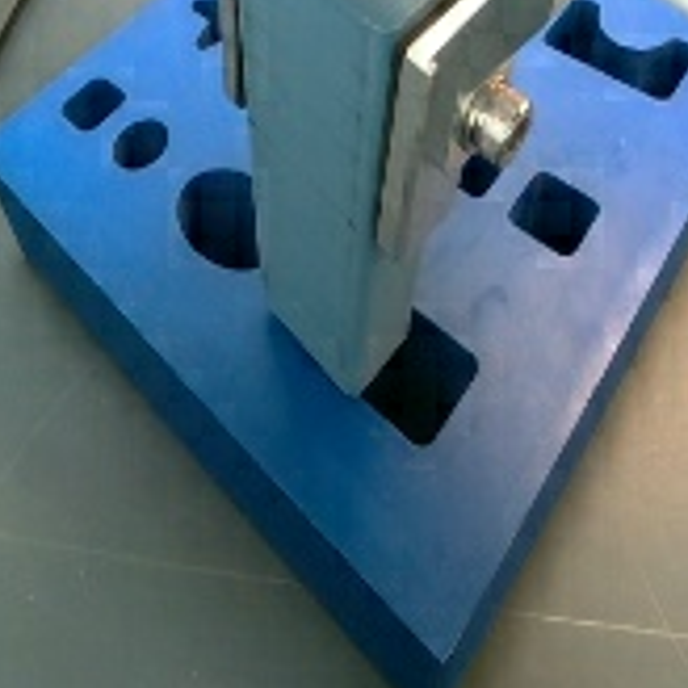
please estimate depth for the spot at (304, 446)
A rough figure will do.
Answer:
19 centimetres
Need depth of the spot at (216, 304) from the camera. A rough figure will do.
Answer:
21 centimetres
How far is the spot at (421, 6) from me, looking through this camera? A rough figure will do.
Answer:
11 centimetres
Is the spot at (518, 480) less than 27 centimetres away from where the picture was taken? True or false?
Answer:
true
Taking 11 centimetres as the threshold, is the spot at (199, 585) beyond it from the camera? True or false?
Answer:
true
